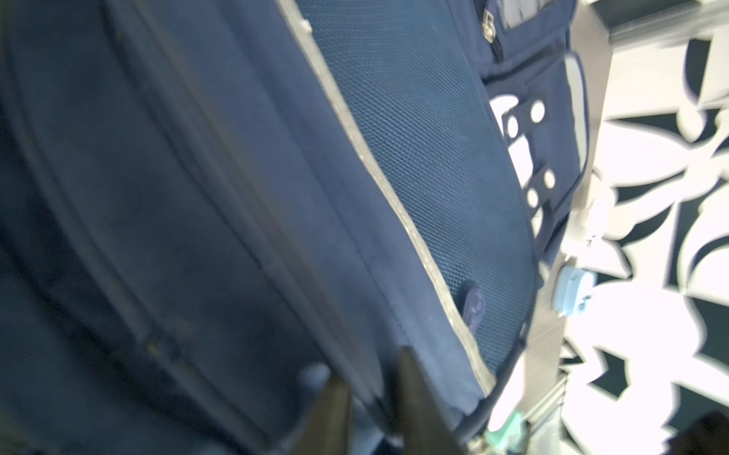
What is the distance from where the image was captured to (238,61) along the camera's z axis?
6.7 cm

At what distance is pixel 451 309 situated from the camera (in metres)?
0.13

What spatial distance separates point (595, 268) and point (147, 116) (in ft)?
2.62

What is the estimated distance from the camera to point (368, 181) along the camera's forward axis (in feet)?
0.30

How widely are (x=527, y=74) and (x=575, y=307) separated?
1.561ft

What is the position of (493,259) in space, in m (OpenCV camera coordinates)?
(0.074, 0.024, 0.156)

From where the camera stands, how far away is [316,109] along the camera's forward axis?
0.08 m

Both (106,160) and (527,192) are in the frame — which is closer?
(106,160)

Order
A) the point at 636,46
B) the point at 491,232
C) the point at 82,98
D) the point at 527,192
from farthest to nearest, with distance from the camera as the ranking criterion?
1. the point at 636,46
2. the point at 527,192
3. the point at 491,232
4. the point at 82,98

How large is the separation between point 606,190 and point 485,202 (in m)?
0.64

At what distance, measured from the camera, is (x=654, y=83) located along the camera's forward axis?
52.0cm

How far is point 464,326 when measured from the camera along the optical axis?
0.13 meters

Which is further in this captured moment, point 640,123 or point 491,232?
point 640,123

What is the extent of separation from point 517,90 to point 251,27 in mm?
203

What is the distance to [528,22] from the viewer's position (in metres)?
0.20

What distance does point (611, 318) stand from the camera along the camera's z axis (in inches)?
22.63

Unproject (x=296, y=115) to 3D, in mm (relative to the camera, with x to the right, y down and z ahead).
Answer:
(-23, -29, 77)
